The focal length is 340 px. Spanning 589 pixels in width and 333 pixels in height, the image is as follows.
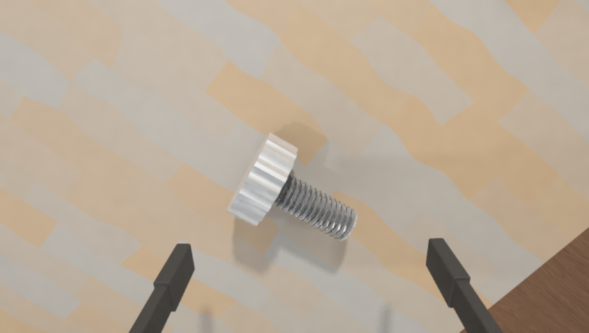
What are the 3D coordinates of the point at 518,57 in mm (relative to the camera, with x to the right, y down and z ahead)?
(121, -59, 182)

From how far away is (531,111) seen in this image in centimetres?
19.1

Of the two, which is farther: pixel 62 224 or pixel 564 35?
pixel 62 224

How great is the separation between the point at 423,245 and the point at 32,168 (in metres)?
0.249

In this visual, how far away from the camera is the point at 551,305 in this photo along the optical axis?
3.952ft

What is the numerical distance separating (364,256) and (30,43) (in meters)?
0.231

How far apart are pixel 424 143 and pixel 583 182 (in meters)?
0.102

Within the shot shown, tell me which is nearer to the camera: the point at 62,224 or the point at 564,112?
the point at 564,112

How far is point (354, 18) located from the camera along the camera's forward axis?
17.6cm

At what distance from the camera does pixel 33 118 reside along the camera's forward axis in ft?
0.639

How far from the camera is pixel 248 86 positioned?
0.188 m

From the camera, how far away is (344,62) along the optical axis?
18.3 centimetres

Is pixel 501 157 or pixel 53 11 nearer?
pixel 53 11

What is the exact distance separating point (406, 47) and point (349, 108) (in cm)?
4.4

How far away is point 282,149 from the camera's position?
0.544 feet

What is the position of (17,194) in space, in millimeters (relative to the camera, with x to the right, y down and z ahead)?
(-173, 18, 210)

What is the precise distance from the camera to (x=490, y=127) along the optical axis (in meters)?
0.194
